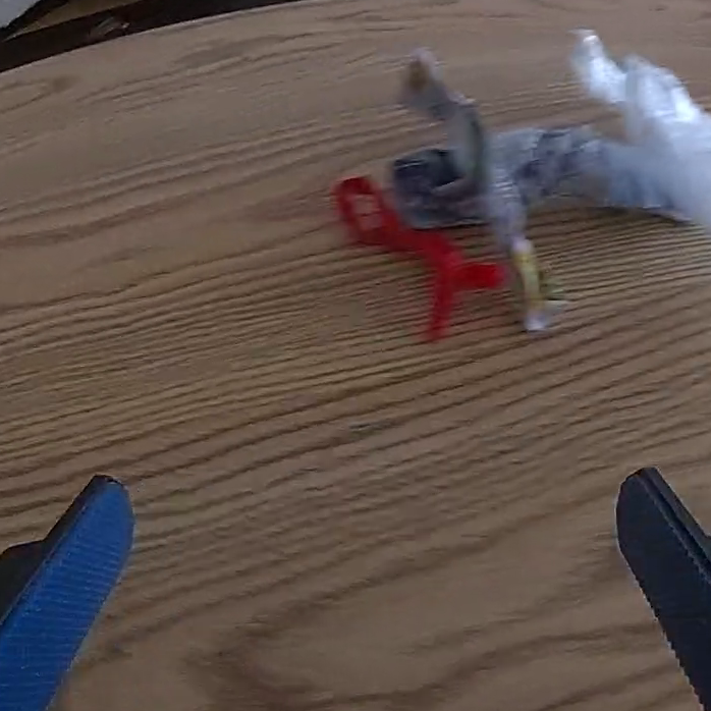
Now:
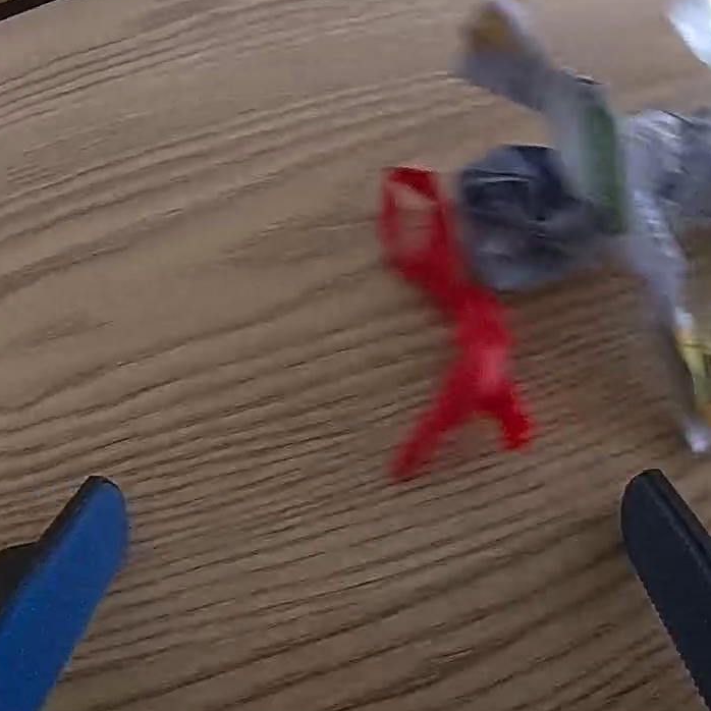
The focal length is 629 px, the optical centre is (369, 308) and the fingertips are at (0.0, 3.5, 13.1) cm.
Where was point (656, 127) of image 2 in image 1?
[522, 135]
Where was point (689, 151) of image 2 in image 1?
[542, 149]
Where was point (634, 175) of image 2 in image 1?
[495, 163]
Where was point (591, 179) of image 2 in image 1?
[469, 164]
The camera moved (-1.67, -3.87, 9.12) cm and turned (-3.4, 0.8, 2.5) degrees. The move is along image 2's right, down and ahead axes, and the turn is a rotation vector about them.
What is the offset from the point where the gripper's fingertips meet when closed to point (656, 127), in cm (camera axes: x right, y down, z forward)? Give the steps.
Same point in image 1: (522, 135)
Lens distortion: too large to triangulate
Estimated depth ≈ 13.7 cm
Right of the camera ≈ 7.0 cm
Down from the camera ≈ -4.4 cm
From the fingertips = (right, down, depth) - fingertips = (7.0, -4.4, 13.7) - (0.0, 3.5, 13.1) = (7.0, -7.9, 0.6) cm
Is that point where the fingertips would close? no
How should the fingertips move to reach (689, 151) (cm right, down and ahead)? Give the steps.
Same point in image 1: (542, 149)
Lens distortion: too large to triangulate
Estimated depth ≈ 13.5 cm
Right of the camera ≈ 7.7 cm
Down from the camera ≈ -3.8 cm
From the fingertips = (right, down, depth) - fingertips = (7.7, -3.8, 13.5) - (0.0, 3.5, 13.1) = (7.7, -7.3, 0.4) cm
Is that point where the fingertips would close? no
